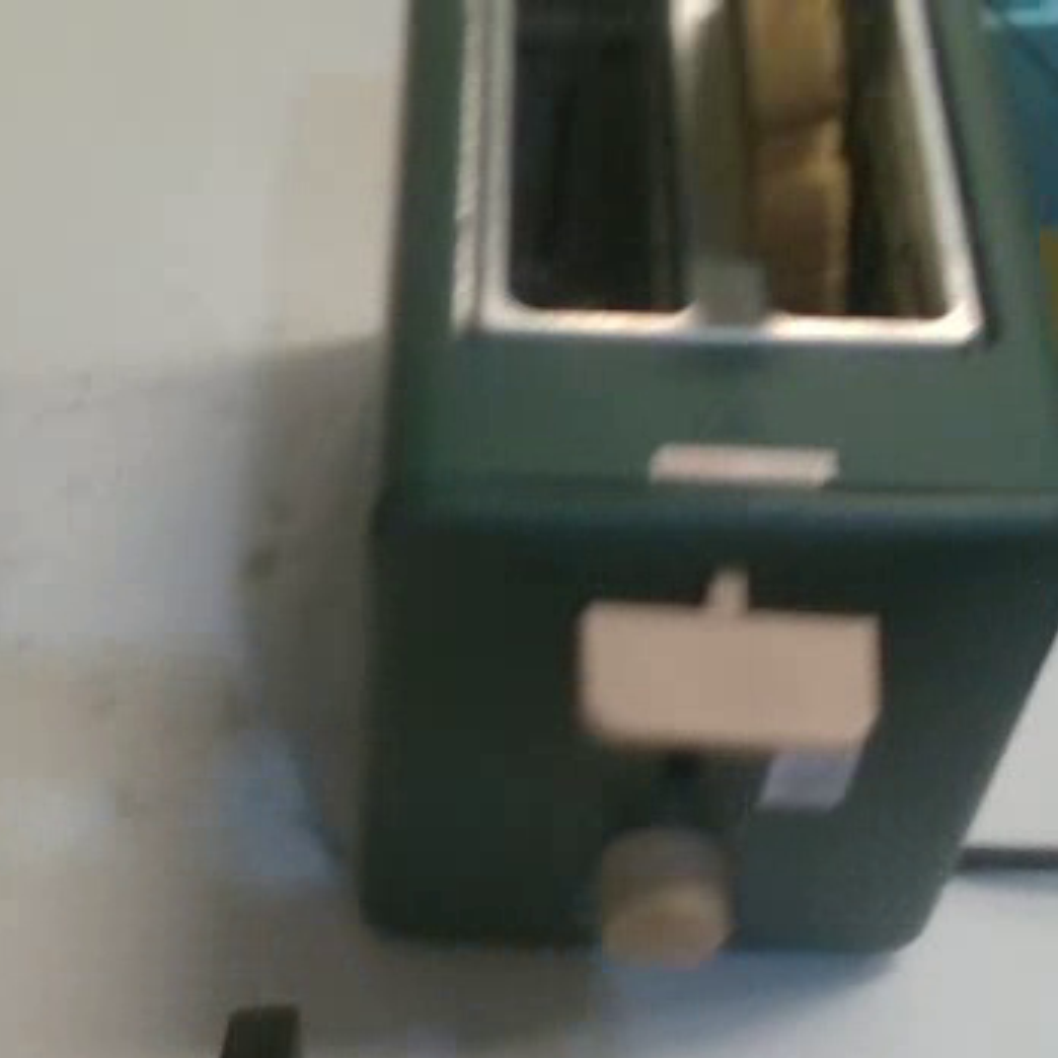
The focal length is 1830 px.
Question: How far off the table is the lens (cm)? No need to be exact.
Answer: 38 centimetres.

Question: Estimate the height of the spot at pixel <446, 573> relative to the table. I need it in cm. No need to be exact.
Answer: 14 centimetres.

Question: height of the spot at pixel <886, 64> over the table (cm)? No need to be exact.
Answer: 16 centimetres.

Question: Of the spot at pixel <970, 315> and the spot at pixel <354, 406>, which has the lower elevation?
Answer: The spot at pixel <354, 406>.

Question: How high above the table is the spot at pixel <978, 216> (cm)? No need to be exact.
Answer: 16 centimetres.

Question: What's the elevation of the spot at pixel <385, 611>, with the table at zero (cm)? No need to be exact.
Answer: 13 centimetres.

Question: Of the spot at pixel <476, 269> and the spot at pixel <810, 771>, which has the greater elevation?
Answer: The spot at pixel <476, 269>.

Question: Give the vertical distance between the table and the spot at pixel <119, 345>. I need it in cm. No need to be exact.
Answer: 0 centimetres.

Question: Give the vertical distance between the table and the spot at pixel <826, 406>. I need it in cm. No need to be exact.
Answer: 16 centimetres.

